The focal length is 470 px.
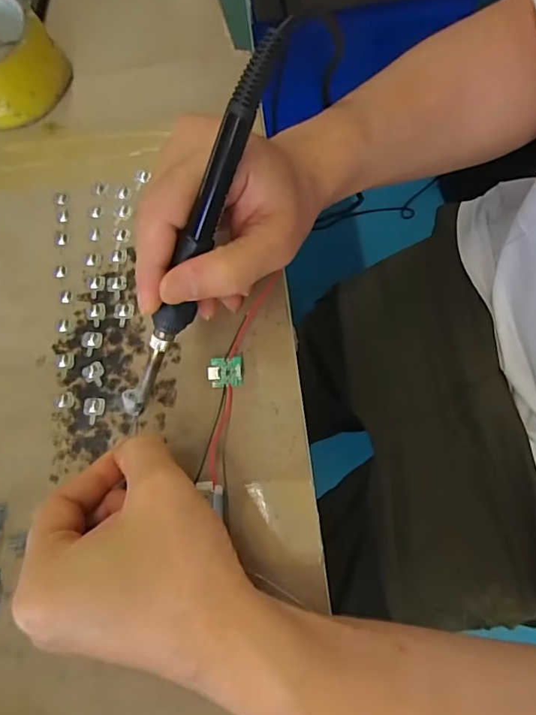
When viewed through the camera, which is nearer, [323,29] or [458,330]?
[458,330]

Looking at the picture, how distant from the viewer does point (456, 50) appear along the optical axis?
0.29 metres

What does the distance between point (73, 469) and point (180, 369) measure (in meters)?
0.09

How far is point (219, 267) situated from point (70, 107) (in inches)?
9.21

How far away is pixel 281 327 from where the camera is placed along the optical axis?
0.29 metres

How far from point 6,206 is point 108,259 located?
90 mm

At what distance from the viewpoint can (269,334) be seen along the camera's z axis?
29.2cm

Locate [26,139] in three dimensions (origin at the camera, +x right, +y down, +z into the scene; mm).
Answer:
(-176, -161, 348)

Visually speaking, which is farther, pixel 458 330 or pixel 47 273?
pixel 458 330

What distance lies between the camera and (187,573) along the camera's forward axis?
0.648ft

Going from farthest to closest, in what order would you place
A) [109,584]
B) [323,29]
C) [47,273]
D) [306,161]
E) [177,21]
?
[323,29] > [177,21] > [47,273] > [306,161] > [109,584]

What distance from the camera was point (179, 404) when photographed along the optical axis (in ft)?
0.95

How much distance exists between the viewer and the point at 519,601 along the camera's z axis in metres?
0.41

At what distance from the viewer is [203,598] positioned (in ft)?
0.64

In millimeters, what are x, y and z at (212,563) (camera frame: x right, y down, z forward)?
(-23, 88, 204)

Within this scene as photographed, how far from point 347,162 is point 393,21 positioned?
926 mm

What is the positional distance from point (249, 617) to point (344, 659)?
0.05 metres

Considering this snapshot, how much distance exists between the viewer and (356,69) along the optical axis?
1035 millimetres

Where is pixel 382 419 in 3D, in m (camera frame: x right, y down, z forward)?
(0.113, 0.060, 0.450)

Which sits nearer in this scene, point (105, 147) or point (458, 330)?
point (105, 147)

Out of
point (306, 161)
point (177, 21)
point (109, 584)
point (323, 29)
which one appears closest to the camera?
point (109, 584)

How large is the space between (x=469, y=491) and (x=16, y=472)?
0.33 meters

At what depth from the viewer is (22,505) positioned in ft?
0.93
